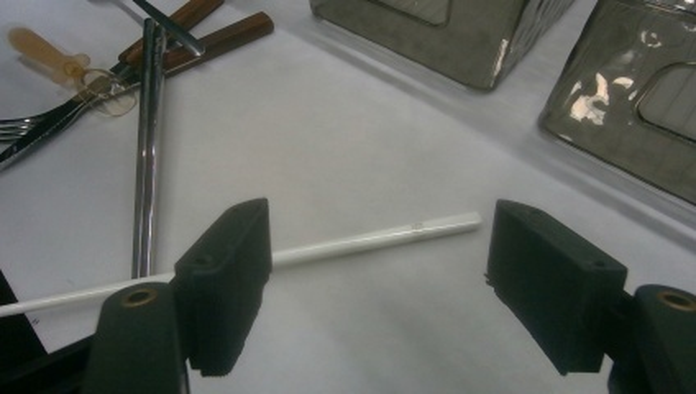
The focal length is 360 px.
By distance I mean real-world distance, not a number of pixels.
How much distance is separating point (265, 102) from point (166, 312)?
0.183m

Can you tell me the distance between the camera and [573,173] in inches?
7.13

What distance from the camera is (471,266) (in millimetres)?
160

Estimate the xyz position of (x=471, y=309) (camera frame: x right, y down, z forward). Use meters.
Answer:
(0.053, 0.048, 0.151)

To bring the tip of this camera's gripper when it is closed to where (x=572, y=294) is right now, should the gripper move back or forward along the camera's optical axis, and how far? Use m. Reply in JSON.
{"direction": "back", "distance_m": 0.044}

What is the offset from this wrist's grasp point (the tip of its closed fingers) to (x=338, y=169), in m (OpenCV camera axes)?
(-0.013, -0.021, 0.081)

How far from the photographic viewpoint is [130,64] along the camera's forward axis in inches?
9.52

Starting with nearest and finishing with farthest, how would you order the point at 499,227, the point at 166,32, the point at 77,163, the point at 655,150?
the point at 499,227
the point at 655,150
the point at 77,163
the point at 166,32

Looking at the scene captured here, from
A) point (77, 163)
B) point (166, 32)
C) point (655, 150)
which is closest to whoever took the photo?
point (655, 150)

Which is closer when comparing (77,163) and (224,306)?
(224,306)

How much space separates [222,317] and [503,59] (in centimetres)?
19.5

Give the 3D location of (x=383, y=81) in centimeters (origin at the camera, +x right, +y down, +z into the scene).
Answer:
(2.3, -7.3, 22.6)

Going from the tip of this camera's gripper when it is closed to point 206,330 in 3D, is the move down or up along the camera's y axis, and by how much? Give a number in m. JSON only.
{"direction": "down", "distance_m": 0.019}

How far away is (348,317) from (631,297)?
0.351 ft

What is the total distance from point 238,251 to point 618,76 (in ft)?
0.549

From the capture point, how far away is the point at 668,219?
164mm

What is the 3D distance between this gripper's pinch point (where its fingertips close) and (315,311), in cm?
6.5

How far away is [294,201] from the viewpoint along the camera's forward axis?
0.606 ft

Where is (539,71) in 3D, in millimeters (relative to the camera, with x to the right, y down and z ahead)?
(120, -78, 221)

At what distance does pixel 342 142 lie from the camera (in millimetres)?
203

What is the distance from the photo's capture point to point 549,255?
0.075 metres

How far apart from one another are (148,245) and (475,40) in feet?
0.654

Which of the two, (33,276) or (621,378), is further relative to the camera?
(33,276)

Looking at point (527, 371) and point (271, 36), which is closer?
point (527, 371)

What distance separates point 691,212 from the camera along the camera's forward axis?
16.5 centimetres

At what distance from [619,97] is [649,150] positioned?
2.9 cm

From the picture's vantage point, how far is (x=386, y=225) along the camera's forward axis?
174 millimetres
